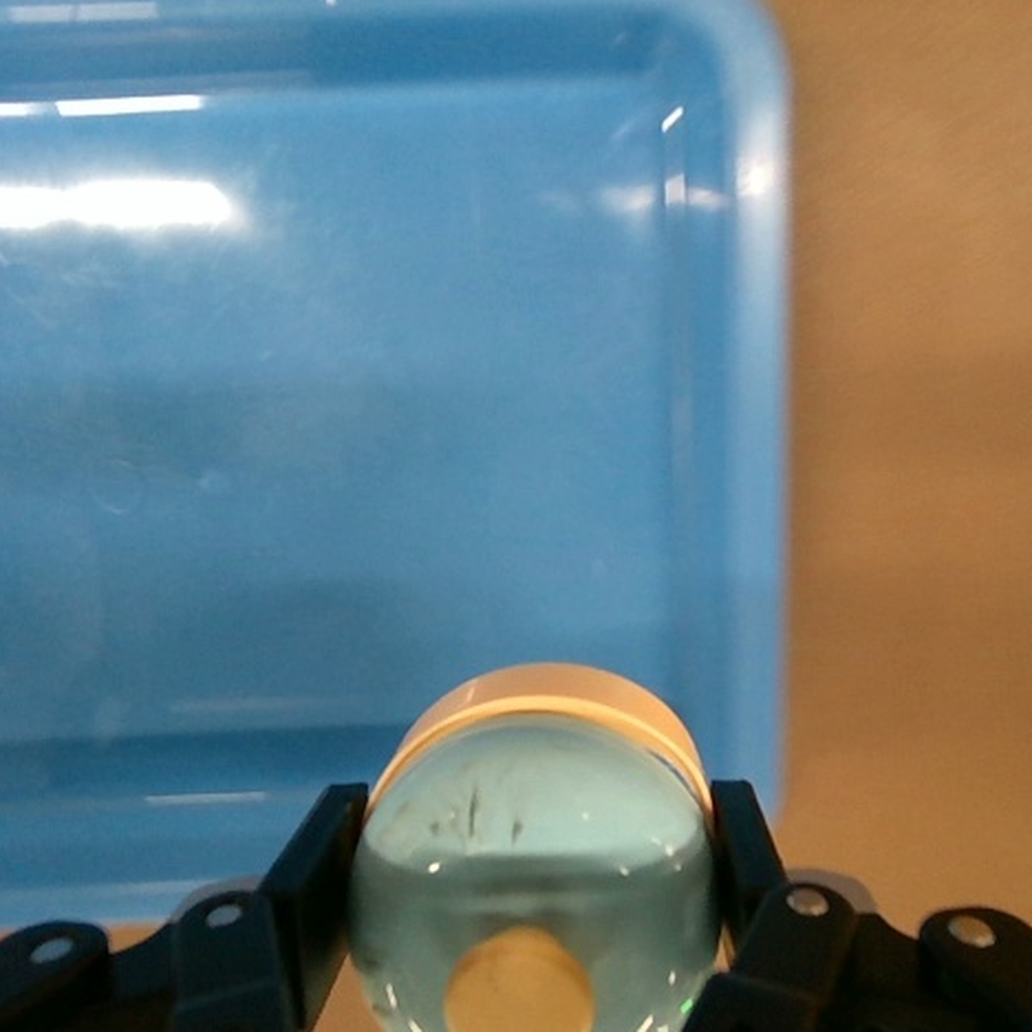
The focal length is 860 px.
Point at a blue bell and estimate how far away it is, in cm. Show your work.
Position in the image: (534, 821)
Opposite edges: (358, 847), (711, 847)
Size in pixels = 711 - 358 = 353 px
Physical size ≈ 5.3 cm
Depth = focal length · physical size / size in pixels = 860 · 5.3 / 353 = 12.9 cm
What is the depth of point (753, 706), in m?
0.250
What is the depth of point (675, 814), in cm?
12.8
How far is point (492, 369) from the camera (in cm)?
25.2
